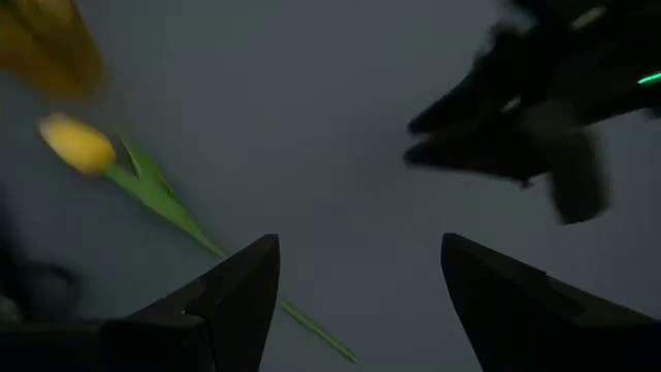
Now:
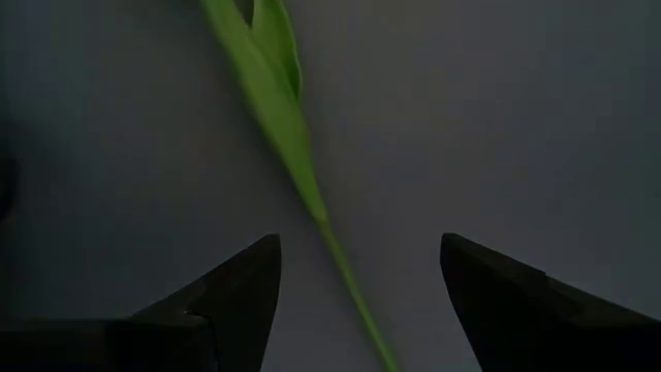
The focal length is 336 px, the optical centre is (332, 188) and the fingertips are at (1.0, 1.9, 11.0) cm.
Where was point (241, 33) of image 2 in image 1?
[134, 182]
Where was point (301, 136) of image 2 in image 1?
[181, 213]
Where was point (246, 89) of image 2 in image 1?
[146, 204]
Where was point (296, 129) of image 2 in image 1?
[178, 211]
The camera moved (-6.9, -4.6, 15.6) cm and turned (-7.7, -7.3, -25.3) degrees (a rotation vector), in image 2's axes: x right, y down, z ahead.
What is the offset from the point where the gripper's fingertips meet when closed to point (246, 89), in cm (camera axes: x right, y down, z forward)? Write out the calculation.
Match in image 1: (146, 204)
Lens distortion: small, but there's too little parallax to triangulate reliably
Depth by eye ≈ 12.0 cm
Right of the camera = (x - centre x) · depth / focal length = (246 - 332) · 12.0 / 336 = -3.1 cm
Down from the camera = (y - centre y) · depth / focal length = (89 - 188) · 12.0 / 336 = -3.5 cm
Offset = (right, down, depth) - fingertips = (-3.1, -3.5, 12.0) - (1.0, 1.9, 11.0) = (-4.1, -5.4, 1.0) cm
Would closing now pinch that exact spot? no
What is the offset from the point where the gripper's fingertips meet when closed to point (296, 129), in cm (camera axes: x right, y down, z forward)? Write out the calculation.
Match in image 1: (178, 211)
Lens distortion: too large to triangulate
Depth by eye ≈ 13.0 cm
Right of the camera = (x - centre x) · depth / focal length = (296 - 332) · 13.0 / 336 = -1.4 cm
Down from the camera = (y - centre y) · depth / focal length = (129 - 188) · 13.0 / 336 = -2.3 cm
Offset = (right, down, depth) - fingertips = (-1.4, -2.3, 13.0) - (1.0, 1.9, 11.0) = (-2.4, -4.2, 2.0) cm
Would closing now pinch that exact spot? no
